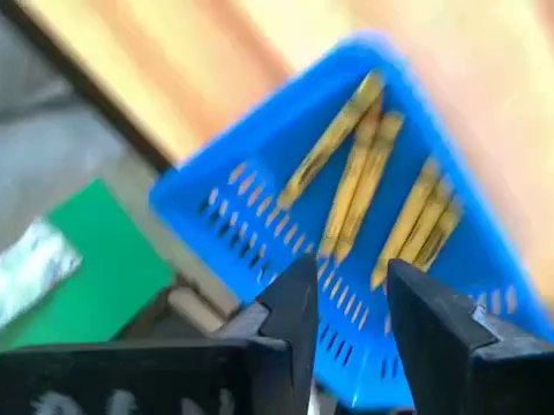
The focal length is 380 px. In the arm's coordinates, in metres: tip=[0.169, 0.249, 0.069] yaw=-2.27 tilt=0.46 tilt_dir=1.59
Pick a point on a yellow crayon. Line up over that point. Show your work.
Yellow crayon: pixel (390, 126)
Where the gripper would land: (410, 153)
Offset right in the image ≈ -0.010 m
Offset up in the image ≈ 0.013 m
Image right, in the arm's axes = (cos(yaw), sin(yaw)) = (cos(-2.27), sin(-2.27)) = (-0.644, -0.765)
Image up, in the arm's axes = (-sin(yaw), cos(yaw)) = (0.765, -0.644)
Move = offset right × image right + offset up × image up = -0.010 × (-0.644, -0.765) + 0.013 × (0.765, -0.644) = (0.016, -0.001) m
Goal = tip + move = (0.169, 0.249) + (0.016, -0.001) = (0.185, 0.248) m
Length of the move = √(0.016² + (-0.001)²) = 0.016 m
Lined up to begin with (within 0.02 m)? 0.016 < 0.02, so yes
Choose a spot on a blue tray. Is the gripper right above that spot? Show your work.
Blue tray: pixel (212, 196)
Where the gripper would land: (410, 153)
Offset right in the image ≈ -0.084 m
Offset up in the image ≈ -0.023 m
Image right, in the arm's axes = (cos(yaw), sin(yaw)) = (cos(-2.27), sin(-2.27)) = (-0.644, -0.765)
Image up, in the arm's axes = (-sin(yaw), cos(yaw)) = (0.765, -0.644)
Move = offset right × image right + offset up × image up = -0.084 × (-0.644, -0.765) + (-0.023) × (0.765, -0.644) = (0.037, 0.079) m
Goal = tip + move = (0.169, 0.249) + (0.037, 0.079) = (0.206, 0.328) m
Length of the move = √(0.037² + 0.079²) = 0.087 m
Lined up (within 0.02 m)? 0.087 ≥ 0.02, so no
